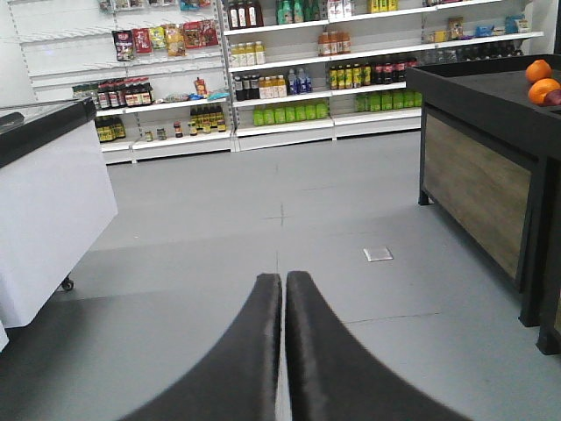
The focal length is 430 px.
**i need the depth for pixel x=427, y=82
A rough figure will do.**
1.9 m

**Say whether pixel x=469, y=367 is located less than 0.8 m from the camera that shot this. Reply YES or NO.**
NO

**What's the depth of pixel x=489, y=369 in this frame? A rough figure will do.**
1.3 m

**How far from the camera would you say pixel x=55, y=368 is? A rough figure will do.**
1.5 m

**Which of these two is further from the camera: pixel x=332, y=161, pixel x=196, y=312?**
pixel x=332, y=161

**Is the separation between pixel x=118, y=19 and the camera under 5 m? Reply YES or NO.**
YES

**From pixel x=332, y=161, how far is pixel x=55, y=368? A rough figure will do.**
2.3 m

